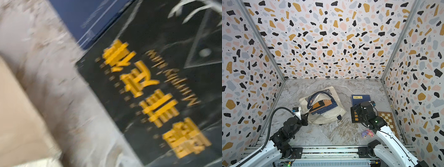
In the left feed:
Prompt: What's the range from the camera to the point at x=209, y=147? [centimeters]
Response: About 21.2 centimeters from the camera.

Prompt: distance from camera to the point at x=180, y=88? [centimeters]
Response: The camera is 21.6 centimeters from the point at x=180, y=88.

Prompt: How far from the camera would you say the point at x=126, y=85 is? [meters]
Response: It's roughly 0.232 meters from the lens.

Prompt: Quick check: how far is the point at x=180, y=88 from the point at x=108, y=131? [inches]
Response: About 3.7 inches, straight-line.

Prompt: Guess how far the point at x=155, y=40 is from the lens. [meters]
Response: I'd estimate 0.219 meters.

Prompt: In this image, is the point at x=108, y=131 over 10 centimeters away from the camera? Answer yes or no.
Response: Yes

